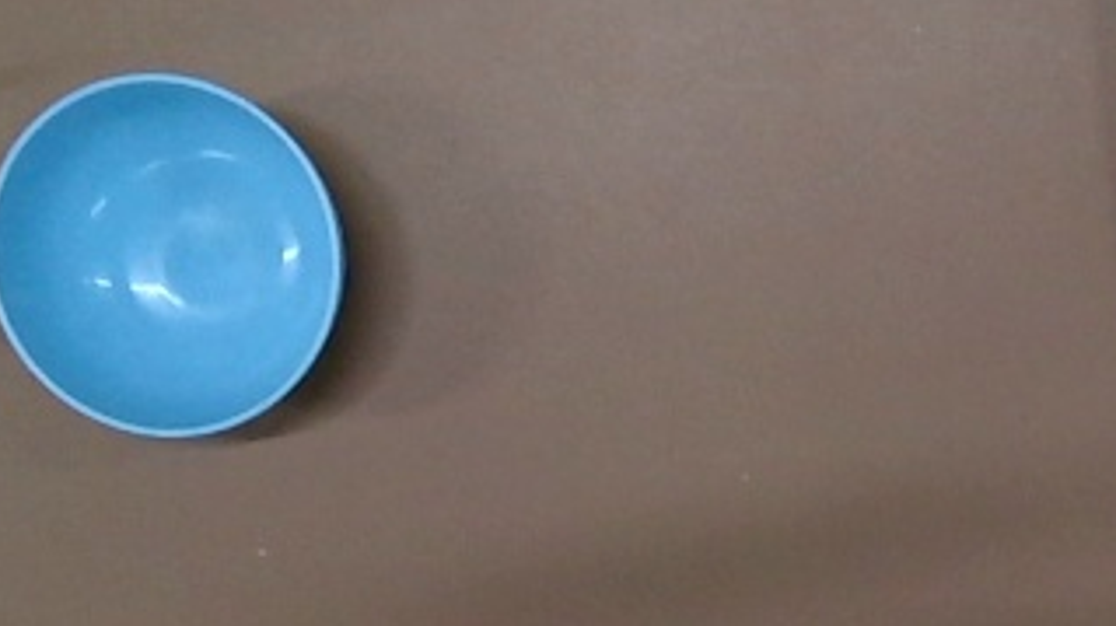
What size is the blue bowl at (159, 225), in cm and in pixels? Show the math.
Real size ≈ 13.7 cm
Opposite edges: (13, 155), (315, 357)
Apparent size = √((315 - 13)² + (357 - 155)²) = 363 px
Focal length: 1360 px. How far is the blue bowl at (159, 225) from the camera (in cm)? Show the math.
Distance = focal length · real size / apparent size = 1360 · 13.7 / 363 = 51.3 cm
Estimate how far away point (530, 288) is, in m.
0.55
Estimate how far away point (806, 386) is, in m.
0.56
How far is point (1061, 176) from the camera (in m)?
0.54
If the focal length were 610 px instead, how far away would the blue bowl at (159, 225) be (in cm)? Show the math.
Distance = focal length · real size / apparent size = 610 · 13.7 / 363 = 23.0 cm
